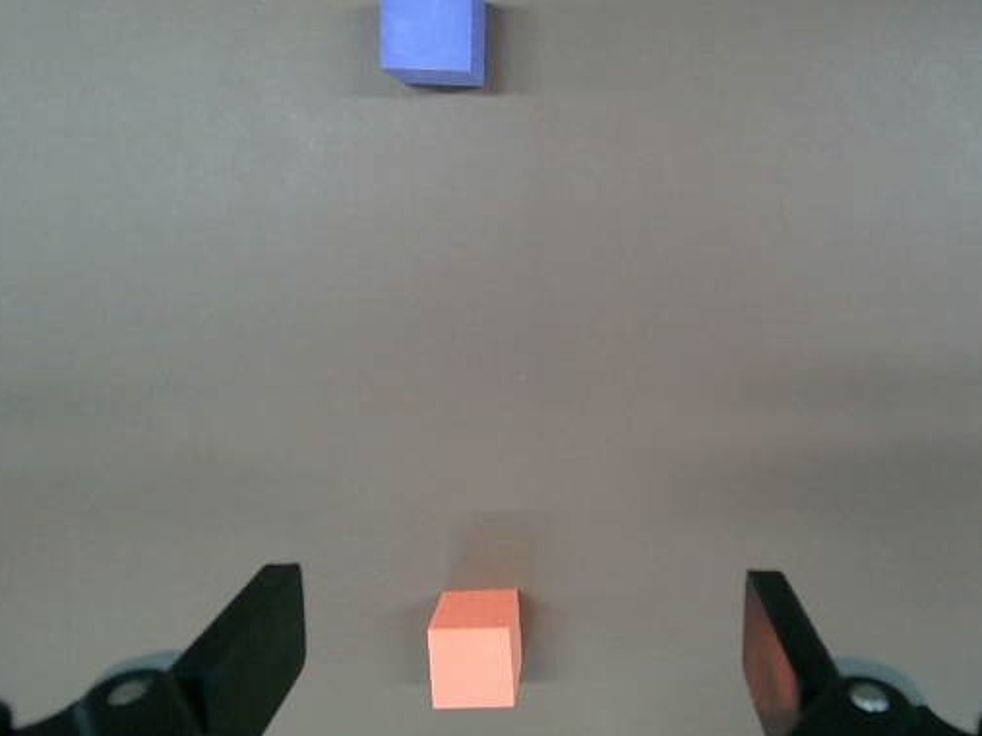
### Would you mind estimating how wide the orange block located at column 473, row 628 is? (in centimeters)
Edge to edge, the orange block located at column 473, row 628 spans 7 centimeters.

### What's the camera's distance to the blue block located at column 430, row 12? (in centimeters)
The depth of the blue block located at column 430, row 12 is 47 centimeters.

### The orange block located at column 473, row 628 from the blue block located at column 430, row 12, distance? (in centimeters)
A string stretched from the orange block located at column 473, row 628 to the blue block located at column 430, row 12 would measure 43 centimeters.

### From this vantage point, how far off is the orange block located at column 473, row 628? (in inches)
In this image, the depth of the orange block located at column 473, row 628 is roughly 21 inches.

